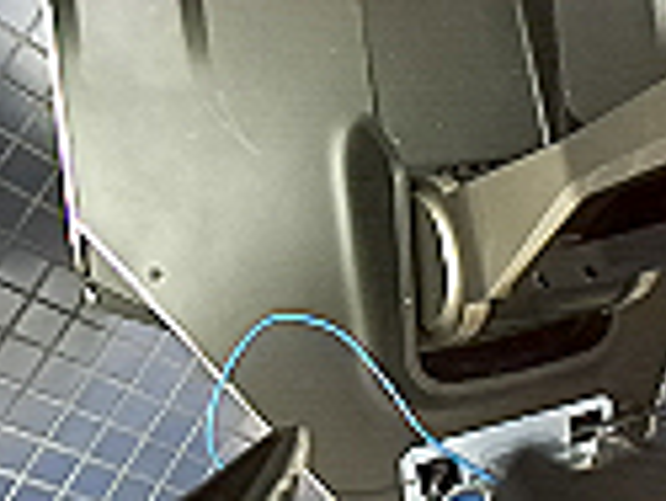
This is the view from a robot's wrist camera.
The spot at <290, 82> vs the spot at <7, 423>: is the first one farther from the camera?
No.
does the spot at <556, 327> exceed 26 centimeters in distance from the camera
Yes.
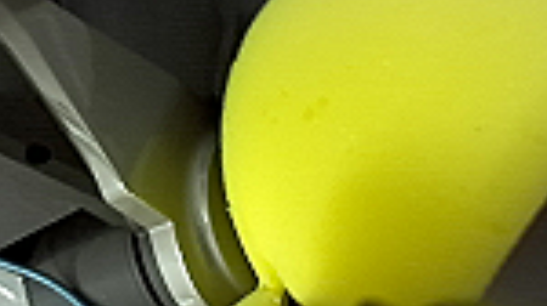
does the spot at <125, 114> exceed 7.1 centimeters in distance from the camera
Yes.
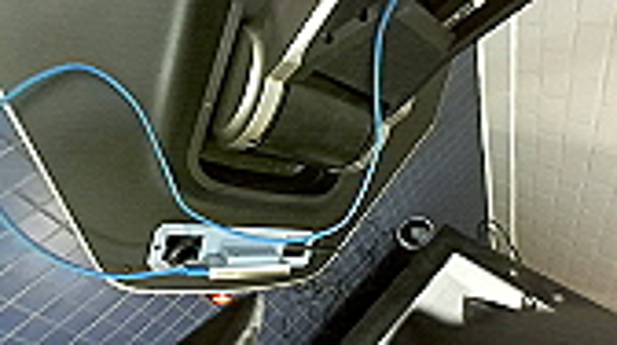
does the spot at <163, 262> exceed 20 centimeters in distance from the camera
Yes.
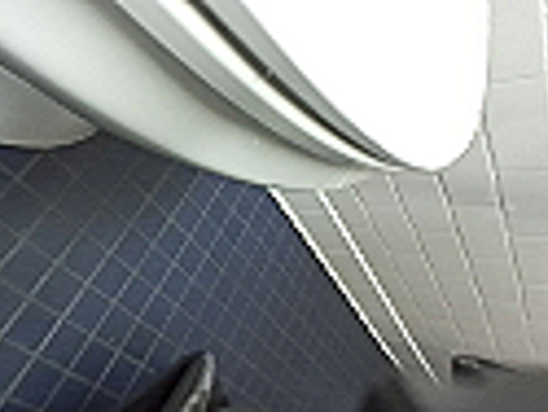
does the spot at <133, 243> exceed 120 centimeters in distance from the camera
No.
